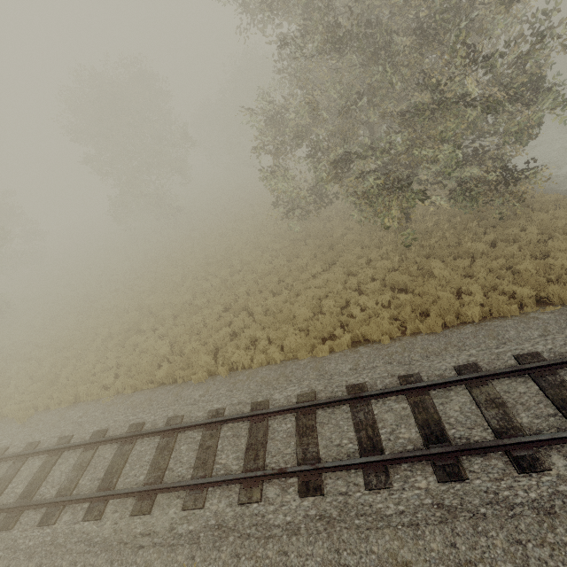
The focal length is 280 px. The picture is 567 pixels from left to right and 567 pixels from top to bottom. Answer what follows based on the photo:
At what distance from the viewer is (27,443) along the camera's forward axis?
9820 mm

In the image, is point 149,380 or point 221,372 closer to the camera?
point 221,372

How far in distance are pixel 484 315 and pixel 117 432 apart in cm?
1215

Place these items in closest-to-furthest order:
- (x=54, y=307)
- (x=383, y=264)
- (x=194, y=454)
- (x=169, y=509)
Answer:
(x=169, y=509) → (x=194, y=454) → (x=383, y=264) → (x=54, y=307)

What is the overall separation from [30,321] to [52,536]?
19731 mm

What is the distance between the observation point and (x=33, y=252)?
33344 millimetres

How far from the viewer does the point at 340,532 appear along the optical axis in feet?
17.8

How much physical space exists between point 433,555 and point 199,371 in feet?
25.5

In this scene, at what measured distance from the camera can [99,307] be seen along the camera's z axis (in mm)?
19406

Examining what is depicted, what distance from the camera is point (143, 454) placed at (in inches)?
317

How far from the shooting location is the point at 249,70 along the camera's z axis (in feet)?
113

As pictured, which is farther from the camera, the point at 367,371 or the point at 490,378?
the point at 367,371

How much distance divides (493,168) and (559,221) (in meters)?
3.32

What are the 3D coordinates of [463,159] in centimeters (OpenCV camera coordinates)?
(764, -524, 1202)

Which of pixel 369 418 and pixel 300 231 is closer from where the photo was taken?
pixel 369 418

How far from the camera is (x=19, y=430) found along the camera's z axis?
10852 millimetres

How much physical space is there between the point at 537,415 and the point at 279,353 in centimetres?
706

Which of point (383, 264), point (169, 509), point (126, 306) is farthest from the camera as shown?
point (126, 306)

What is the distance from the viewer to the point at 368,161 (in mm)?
10672

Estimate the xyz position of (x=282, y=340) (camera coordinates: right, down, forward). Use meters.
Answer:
(-0.05, 2.20, 10.91)

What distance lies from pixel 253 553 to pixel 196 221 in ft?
92.7

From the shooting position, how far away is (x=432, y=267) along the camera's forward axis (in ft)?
37.3
